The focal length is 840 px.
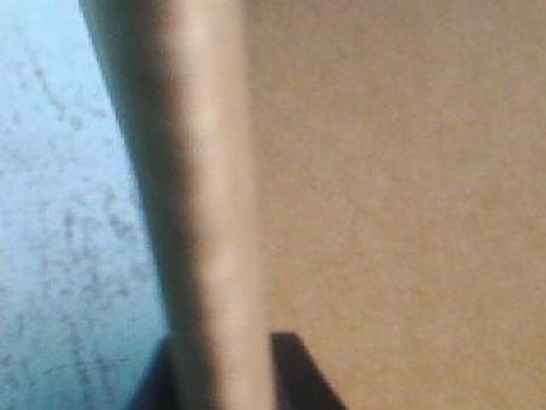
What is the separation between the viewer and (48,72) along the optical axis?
36.6 centimetres

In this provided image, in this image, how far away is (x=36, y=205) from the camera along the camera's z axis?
342mm

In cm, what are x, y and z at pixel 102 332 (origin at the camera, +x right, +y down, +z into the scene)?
(-6.7, 5.1, 33.2)

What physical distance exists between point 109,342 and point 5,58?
0.439ft

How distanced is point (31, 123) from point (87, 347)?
0.328ft

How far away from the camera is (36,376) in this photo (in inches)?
12.52

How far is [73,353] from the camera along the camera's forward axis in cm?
32.5

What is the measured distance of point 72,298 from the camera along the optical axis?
1.092 feet

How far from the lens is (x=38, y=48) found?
1.211 ft

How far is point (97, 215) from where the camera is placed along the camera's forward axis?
0.349 meters

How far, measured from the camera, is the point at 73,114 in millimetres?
362

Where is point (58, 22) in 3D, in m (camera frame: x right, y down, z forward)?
(-0.098, -0.083, 0.377)

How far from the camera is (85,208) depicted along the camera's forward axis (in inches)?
13.71

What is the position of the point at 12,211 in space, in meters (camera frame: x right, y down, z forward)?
(-0.106, 0.003, 0.338)
